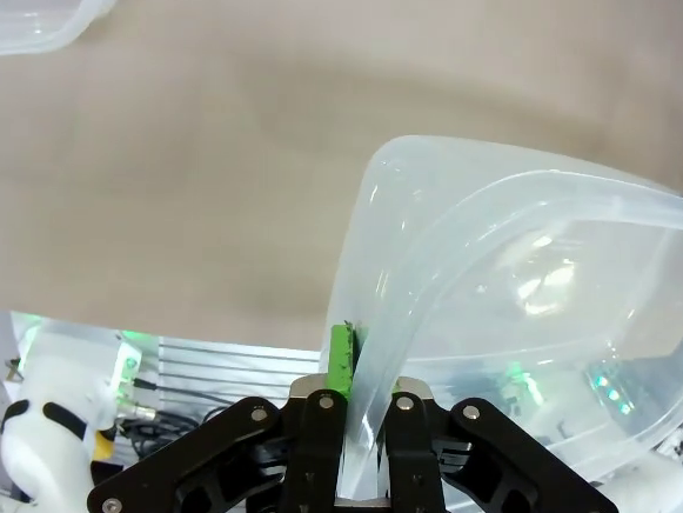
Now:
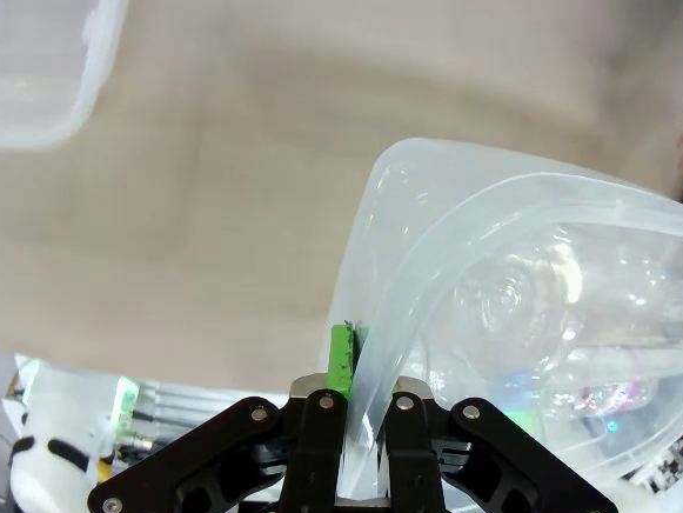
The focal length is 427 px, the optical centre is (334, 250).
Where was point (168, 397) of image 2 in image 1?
[173, 365]
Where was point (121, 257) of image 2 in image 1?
[122, 191]
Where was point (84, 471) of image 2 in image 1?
[80, 438]
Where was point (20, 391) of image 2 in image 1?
[16, 360]
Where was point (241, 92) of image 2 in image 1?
[250, 12]
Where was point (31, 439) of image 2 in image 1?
[25, 403]
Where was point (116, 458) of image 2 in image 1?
[118, 434]
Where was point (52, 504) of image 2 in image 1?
[44, 470]
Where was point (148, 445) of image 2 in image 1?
[151, 415]
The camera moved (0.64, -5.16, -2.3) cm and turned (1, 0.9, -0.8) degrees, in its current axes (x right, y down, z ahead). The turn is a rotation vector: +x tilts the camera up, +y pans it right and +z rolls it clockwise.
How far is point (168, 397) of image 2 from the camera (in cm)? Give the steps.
Same point in image 1: (173, 365)
Lens distortion: too large to triangulate
Estimated depth ≈ 60.5 cm
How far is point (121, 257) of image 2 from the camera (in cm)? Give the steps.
Same point in image 1: (122, 191)
Lens distortion: too large to triangulate
Estimated depth ≈ 34.5 cm
